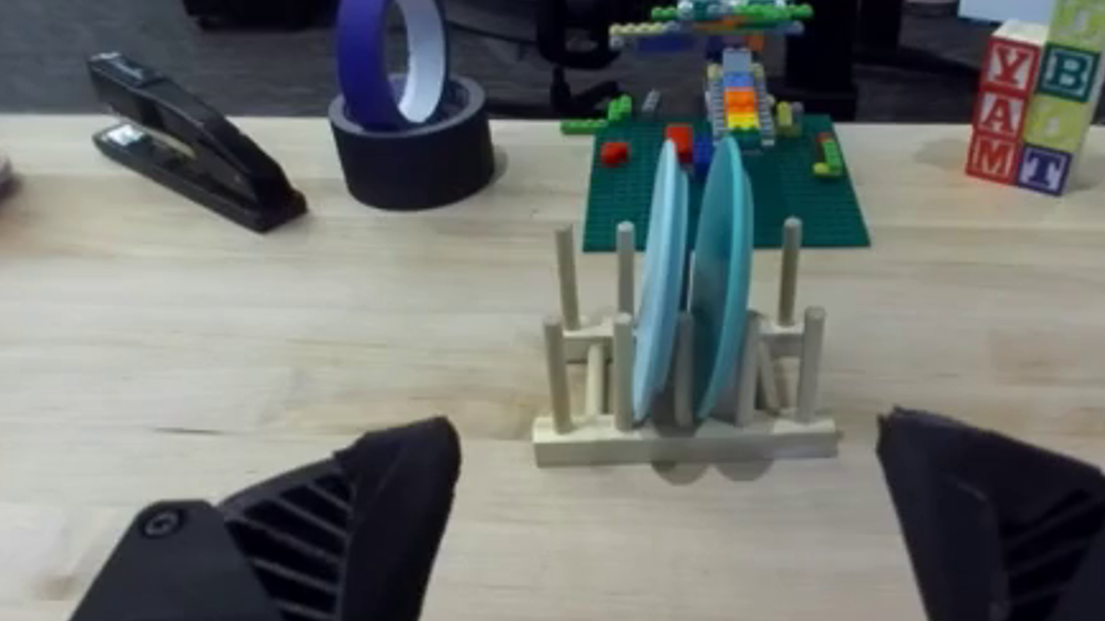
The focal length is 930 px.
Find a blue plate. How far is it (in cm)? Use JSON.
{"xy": [721, 253], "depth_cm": 33.9}
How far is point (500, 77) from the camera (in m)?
2.50
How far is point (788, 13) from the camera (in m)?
0.53
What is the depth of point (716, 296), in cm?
33.5
